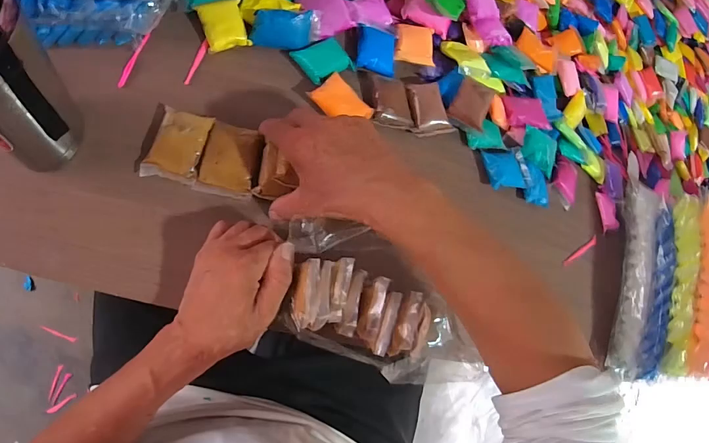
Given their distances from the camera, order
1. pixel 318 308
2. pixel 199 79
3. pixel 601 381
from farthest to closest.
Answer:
pixel 199 79
pixel 318 308
pixel 601 381

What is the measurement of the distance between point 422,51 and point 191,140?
11.56 inches

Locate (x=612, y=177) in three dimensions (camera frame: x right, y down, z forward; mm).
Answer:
(430, -84, 561)

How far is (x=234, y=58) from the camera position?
1.305 feet

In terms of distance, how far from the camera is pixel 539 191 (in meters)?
0.506

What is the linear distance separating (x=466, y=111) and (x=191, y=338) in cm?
38.7

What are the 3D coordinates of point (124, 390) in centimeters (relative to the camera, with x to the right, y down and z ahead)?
(-18.1, 13.5, 26.4)

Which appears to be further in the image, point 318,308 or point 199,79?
point 199,79

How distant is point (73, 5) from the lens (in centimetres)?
28.5

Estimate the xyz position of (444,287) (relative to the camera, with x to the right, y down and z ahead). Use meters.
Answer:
(0.064, 0.044, 0.277)

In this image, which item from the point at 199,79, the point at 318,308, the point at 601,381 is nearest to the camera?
the point at 601,381

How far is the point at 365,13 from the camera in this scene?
448mm

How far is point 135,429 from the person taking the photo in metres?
0.269

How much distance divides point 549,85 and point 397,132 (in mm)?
271

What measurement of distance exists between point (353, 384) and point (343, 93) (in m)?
0.343

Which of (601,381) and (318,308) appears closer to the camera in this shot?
(601,381)

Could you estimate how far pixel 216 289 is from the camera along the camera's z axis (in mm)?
292

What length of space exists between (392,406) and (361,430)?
0.066 meters

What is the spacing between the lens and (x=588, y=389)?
0.737 ft

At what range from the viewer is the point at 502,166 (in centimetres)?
48.8

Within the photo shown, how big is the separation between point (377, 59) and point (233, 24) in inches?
6.58

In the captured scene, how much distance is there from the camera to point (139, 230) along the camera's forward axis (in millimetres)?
326
